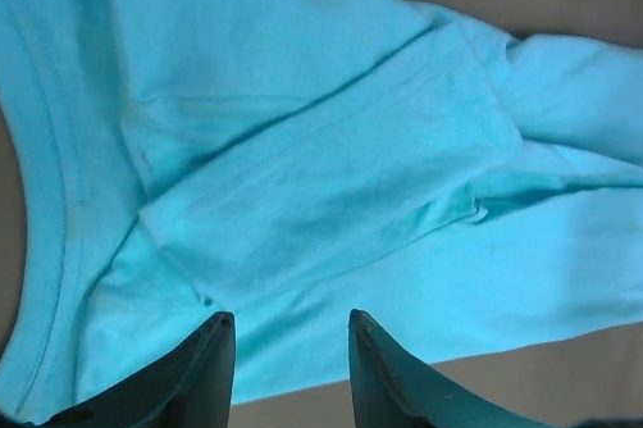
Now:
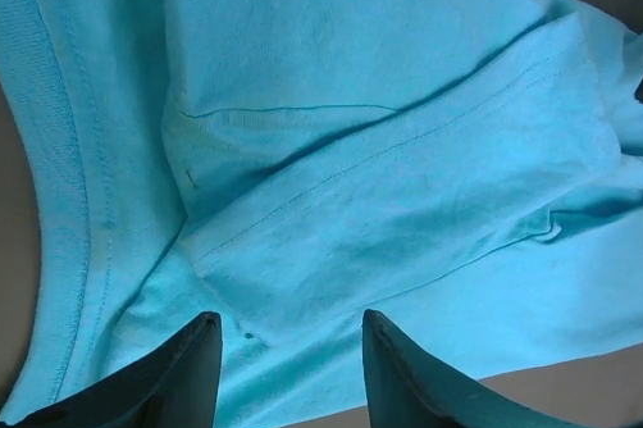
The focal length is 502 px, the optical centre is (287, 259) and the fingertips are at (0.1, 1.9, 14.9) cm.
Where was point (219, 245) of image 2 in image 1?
[173, 217]
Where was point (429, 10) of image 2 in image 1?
[323, 19]
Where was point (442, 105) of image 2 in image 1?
[350, 96]
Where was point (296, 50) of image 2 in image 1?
[218, 51]
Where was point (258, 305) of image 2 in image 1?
[210, 271]
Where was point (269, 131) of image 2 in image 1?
[205, 119]
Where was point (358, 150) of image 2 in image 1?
[284, 136]
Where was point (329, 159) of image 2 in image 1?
[261, 144]
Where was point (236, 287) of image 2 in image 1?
[191, 256]
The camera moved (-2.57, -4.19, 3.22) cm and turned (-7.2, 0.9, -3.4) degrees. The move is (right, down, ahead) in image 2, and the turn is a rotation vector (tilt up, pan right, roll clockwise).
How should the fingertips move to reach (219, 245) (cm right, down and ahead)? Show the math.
Match in image 1: (173, 217)
Lens distortion: small
With the camera's turn undone = (173, 217) rotated by (7.2, -0.9, 3.4) degrees = (167, 145)
Shift in y = 145 - 245 = -100 px
Pixels from centre = 145 - 259 = -114 px
Depth = (focal length × move down - pixels from centre × move ahead) / shift = (502 × (-4.19) - (-114) × 3.22) / (-100) = (-2103.38 - (-367.08)) / (-100) = -1736.3 / (-100) = 17.4 cm
Right of the camera = (x - centre x) × depth / focal length = (219 - 287) × 17.4 / 502 = -2.4 cm
Down from the camera = (y - centre y) × depth / focal length = (245 - 259) × 17.4 / 502 = -0.5 cm
Offset = (right, down, depth) - fingertips = (-2.4, -0.5, 17.4) - (0.1, 1.9, 14.9) = (-2.5, -2.4, 2.5) cm
Between the fingers? no
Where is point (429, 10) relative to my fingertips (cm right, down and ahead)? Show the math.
Match in image 1: (323, 19)
Lens distortion: small
With the camera's turn undone = (323, 19) rotated by (7.2, -0.9, 3.4) degrees = (335, -61)
Shift in x = 335 - 429 = -94 px
Pixels from centre = 335 - 287 = 48 px
Depth = (focal length × move right - pixels from centre × move ahead) / shift = (502 × (-2.57) - 48 × 3.22) / (-94) = (-1290.14 - 154.56) / (-94) = -1444.7 / (-94) = 15.4 cm
Right of the camera = (x - centre x) × depth / focal length = (429 - 287) × 15.4 / 502 = 4.4 cm
Down from the camera = (y - centre y) × depth / focal length = (10 - 259) × 15.4 / 502 = -7.6 cm
Offset = (right, down, depth) - fingertips = (4.4, -7.6, 15.4) - (0.1, 1.9, 14.9) = (4.3, -9.5, 0.5) cm
Between the fingers? no
